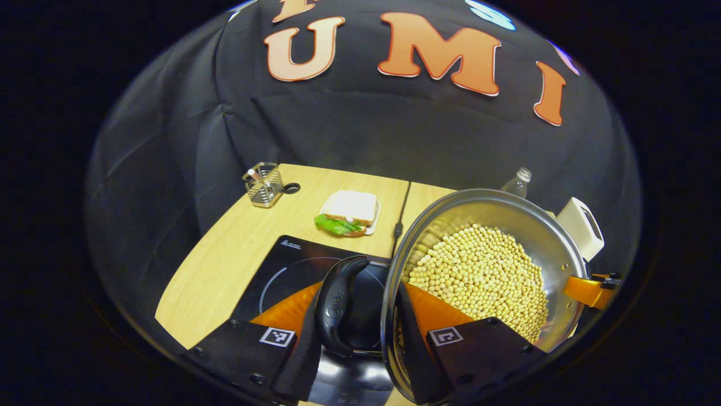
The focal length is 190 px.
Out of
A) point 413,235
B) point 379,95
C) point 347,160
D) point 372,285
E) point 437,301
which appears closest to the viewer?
point 437,301

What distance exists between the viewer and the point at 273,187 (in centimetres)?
44.6

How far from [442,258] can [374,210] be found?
0.830 ft

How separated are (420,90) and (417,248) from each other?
452mm

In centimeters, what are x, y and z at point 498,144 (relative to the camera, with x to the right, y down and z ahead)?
(38.0, -18.3, 37.5)

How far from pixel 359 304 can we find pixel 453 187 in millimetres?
514

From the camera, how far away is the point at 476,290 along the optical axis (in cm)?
14.5

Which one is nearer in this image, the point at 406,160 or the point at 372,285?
the point at 372,285

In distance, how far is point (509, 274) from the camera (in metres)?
0.151

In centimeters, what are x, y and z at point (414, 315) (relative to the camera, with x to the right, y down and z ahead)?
(3.1, 7.3, 8.3)

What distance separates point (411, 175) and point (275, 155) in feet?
1.768

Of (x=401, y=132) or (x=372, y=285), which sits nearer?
(x=372, y=285)

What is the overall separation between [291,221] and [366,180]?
28.4 cm

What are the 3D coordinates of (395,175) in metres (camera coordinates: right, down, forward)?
(0.123, -0.111, 0.629)

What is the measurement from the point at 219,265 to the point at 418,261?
0.375 metres

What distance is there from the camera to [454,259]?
17.4 centimetres

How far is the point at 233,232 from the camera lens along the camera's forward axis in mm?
357

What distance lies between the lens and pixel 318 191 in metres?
0.523

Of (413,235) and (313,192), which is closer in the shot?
(413,235)

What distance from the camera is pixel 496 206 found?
18.2 cm

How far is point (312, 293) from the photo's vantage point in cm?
11.4

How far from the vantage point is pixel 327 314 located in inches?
3.48

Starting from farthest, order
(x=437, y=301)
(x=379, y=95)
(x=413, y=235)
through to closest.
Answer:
(x=379, y=95)
(x=413, y=235)
(x=437, y=301)
